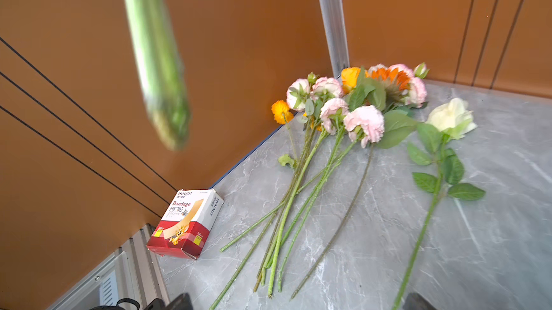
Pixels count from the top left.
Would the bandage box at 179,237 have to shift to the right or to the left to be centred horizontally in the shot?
right
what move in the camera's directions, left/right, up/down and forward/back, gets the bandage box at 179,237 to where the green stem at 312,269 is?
right by 0.255 m, down by 0.028 m, back by 0.078 m
